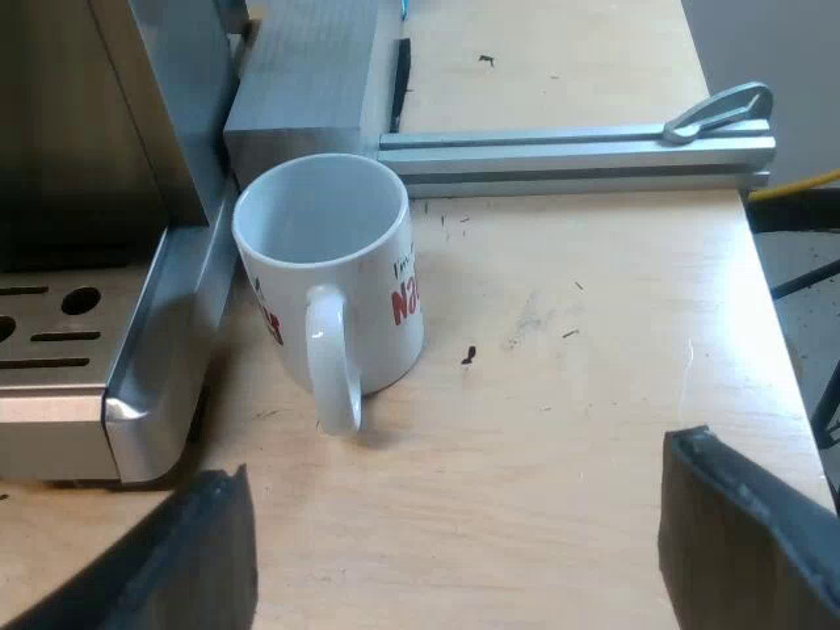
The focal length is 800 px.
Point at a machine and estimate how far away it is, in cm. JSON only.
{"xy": [143, 381], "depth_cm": 36.2}
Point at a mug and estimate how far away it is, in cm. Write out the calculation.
Location: (376, 309)
Endpoints: (301, 158), (380, 389)
Size in pixels = sqrt((380 - 301)**2 + (389 - 158)**2) = 244 px
True size ~ 12.2 cm
Distance from the camera = focal length * true size / size in pixels = 800 * 12.2 / 244 = 40.0 cm
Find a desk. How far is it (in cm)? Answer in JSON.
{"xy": [579, 393], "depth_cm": 40.5}
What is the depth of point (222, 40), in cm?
46.8
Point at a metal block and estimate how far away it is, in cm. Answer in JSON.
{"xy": [302, 79], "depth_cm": 47.0}
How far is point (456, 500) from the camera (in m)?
0.369
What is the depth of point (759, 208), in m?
1.564
